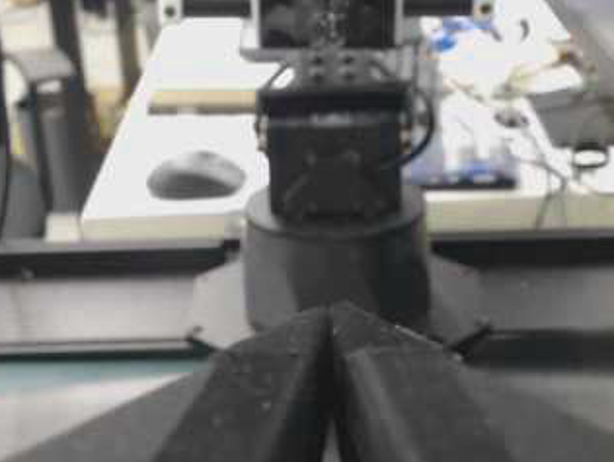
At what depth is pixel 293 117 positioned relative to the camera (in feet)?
2.297

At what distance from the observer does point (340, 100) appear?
693 mm

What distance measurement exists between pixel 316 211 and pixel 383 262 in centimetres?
4.8

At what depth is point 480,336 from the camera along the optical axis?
0.790 meters

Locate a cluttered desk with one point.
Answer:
[474,123]

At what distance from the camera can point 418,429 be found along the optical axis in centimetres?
10.1

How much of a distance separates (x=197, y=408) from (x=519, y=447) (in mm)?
29

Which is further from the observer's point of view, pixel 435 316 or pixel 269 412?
pixel 435 316

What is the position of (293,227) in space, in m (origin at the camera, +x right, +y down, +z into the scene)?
(-0.008, -0.002, 0.732)

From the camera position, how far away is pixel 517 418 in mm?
109

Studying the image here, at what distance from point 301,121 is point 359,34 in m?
0.115

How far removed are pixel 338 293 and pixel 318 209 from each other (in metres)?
0.050

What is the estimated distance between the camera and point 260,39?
597mm

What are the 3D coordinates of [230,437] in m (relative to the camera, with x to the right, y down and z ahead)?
(-0.006, 0.017, 0.104)

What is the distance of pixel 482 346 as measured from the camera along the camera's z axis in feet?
2.595

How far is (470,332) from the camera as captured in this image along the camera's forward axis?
0.779 metres
